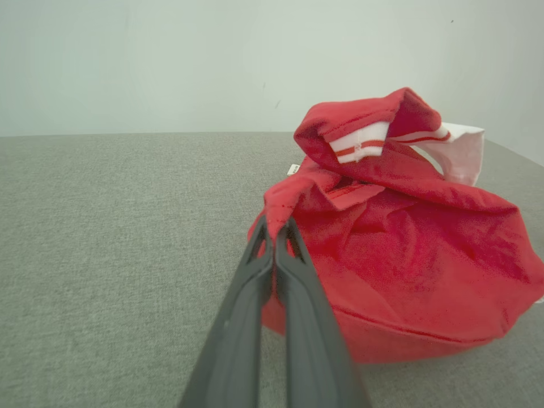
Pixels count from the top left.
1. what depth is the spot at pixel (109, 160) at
Depth: 27.1 centimetres.
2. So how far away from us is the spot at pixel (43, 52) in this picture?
It's roughly 38.3 centimetres from the lens.
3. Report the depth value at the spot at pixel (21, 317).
The camera is 13.8 centimetres from the spot at pixel (21, 317).
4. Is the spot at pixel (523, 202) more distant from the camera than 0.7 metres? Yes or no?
No.
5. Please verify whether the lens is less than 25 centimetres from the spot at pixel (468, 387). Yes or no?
Yes.
